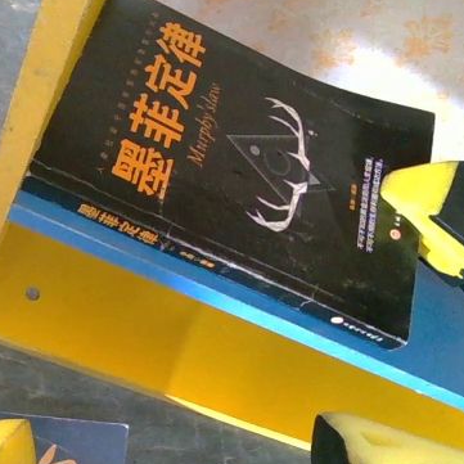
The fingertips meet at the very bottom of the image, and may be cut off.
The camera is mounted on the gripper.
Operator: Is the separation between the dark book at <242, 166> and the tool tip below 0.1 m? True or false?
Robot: False.
